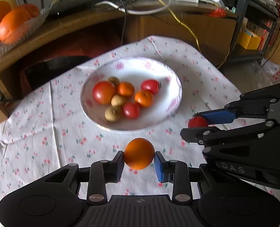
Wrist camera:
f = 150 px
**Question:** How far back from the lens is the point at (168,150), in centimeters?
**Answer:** 22.1 centimeters.

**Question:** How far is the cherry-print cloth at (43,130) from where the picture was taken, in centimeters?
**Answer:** 24.1 centimeters.

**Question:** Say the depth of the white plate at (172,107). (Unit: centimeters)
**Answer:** 23.6 centimeters.

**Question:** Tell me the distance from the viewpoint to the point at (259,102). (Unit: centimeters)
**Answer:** 11.2 centimeters.

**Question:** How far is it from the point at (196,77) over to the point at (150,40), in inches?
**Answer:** 6.3 inches.

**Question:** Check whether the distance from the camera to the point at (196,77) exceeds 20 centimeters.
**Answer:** Yes.

